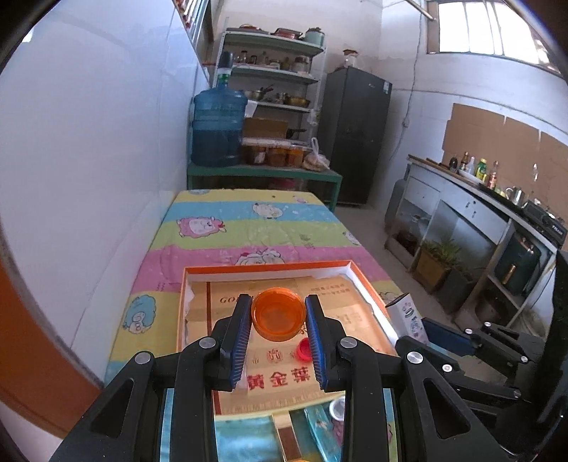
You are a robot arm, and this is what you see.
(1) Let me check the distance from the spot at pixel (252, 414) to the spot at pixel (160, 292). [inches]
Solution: roughly 9.3 in
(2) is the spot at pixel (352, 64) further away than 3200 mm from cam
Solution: no
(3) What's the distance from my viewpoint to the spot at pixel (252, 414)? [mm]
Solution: roughly 153 mm
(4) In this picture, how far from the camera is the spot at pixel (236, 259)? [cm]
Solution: roughly 41.1 cm
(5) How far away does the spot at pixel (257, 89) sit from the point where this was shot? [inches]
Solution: roughly 77.8 in
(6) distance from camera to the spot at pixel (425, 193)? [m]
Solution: roughly 1.237 m
